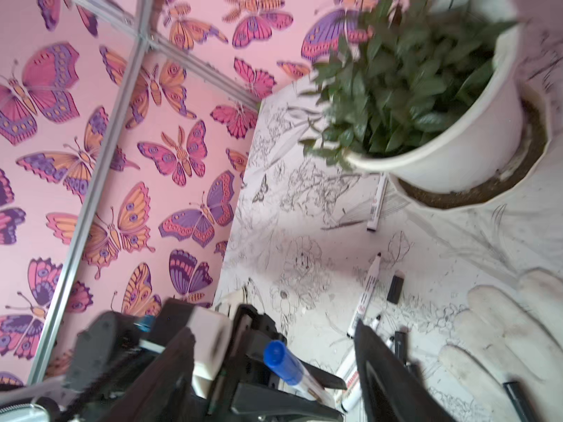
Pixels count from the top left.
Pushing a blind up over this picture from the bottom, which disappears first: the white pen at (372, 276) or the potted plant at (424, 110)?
The white pen
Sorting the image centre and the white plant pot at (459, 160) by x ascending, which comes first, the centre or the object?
The centre
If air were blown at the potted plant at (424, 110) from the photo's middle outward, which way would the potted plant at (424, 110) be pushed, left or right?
Right
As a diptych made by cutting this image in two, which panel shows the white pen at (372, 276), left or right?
Right
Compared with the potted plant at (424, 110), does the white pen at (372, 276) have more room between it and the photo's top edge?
Yes
